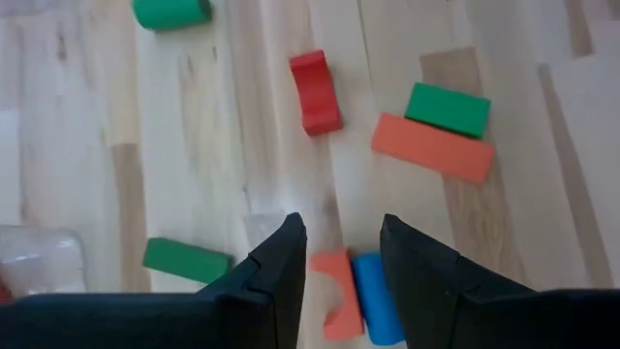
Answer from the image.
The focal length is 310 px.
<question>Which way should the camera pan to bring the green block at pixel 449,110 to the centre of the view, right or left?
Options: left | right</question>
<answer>right</answer>
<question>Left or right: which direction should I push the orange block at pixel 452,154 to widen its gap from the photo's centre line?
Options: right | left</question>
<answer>right</answer>
